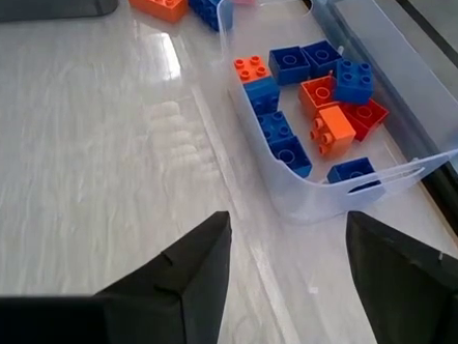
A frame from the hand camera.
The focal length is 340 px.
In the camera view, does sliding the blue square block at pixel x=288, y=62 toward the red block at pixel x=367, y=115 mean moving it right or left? right
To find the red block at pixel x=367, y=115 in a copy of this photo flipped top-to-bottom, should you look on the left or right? right
